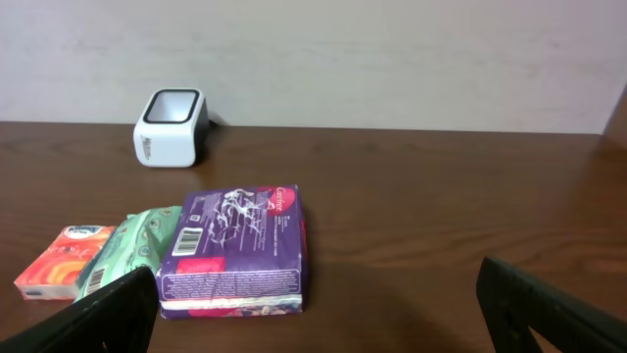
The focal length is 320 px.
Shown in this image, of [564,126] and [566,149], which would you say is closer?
[566,149]

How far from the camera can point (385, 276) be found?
306 millimetres

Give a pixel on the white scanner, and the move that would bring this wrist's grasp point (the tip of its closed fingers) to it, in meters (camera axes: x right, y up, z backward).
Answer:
(171, 128), offset (-0.196, 0.100, -0.353)

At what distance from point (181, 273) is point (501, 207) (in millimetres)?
374

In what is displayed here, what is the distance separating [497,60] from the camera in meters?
0.54

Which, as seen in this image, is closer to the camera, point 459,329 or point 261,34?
point 459,329

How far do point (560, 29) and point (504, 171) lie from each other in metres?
0.26

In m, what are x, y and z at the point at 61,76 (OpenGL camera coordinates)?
(-0.449, 0.177, -0.566)

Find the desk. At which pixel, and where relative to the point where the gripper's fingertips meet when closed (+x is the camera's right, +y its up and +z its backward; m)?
(441, 207), offset (0.164, -0.005, -0.302)

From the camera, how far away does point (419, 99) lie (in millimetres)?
573

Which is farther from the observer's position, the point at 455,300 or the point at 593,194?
the point at 593,194

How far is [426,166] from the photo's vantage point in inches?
19.05

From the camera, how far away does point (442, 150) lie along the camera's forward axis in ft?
1.74

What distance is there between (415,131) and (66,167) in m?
0.58

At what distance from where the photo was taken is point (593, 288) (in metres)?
0.29

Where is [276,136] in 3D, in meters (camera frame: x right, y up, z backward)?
(-0.061, 0.069, -0.570)

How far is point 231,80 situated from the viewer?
563 millimetres

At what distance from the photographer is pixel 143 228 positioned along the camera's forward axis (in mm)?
295

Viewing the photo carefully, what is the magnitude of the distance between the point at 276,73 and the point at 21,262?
0.43m
